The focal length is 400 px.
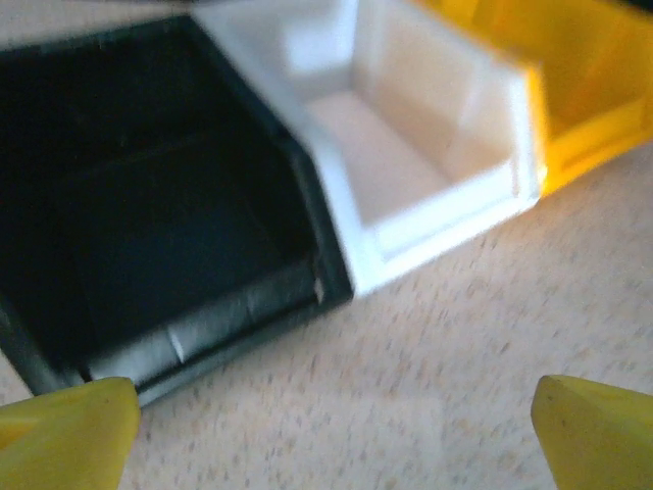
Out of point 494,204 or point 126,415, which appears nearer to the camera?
point 126,415

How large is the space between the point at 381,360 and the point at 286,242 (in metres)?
0.07

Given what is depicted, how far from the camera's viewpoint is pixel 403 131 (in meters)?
0.28

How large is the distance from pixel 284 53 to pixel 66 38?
0.401 ft

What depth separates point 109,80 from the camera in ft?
0.71

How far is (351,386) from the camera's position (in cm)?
18.2

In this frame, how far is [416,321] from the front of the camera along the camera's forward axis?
20.3 centimetres

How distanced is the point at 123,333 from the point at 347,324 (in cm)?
10.8

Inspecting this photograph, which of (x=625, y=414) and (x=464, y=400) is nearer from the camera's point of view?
(x=625, y=414)

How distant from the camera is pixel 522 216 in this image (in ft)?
0.81

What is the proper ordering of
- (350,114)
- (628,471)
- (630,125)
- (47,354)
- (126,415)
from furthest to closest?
(350,114) > (630,125) > (47,354) > (126,415) > (628,471)

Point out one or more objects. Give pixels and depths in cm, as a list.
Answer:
- yellow bin (571, 71): 28.1 cm
- white bin (408, 153): 27.8 cm
- black bin (153, 225): 22.8 cm

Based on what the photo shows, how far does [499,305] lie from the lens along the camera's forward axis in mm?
210

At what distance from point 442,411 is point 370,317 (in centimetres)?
5.4

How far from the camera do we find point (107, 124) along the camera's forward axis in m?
0.23

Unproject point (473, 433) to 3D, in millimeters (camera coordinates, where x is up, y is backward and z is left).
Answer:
(-80, -172, -63)

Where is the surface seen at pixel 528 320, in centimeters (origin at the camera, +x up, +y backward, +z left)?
(-3.7, -20.6, -10.3)

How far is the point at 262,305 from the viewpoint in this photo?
0.16m
